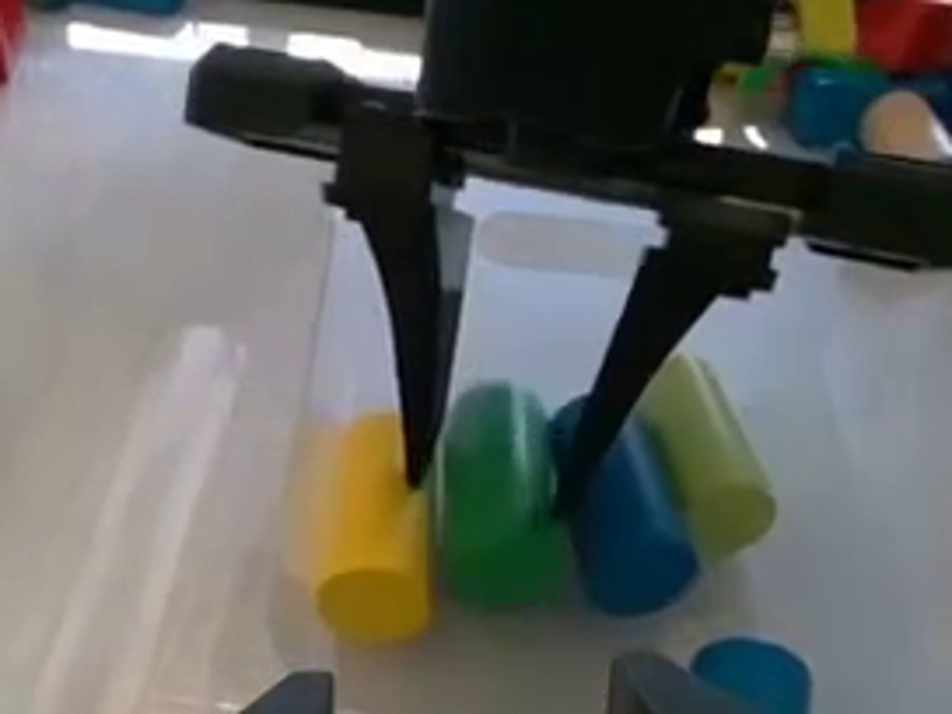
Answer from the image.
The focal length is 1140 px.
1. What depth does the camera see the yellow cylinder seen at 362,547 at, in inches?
Close to 11 inches.
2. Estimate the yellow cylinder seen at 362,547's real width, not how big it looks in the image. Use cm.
roughly 3 centimeters
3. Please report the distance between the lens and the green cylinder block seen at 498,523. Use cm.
Depth: 29 centimeters.
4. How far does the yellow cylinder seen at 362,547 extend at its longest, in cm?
Maybe 6 centimeters.
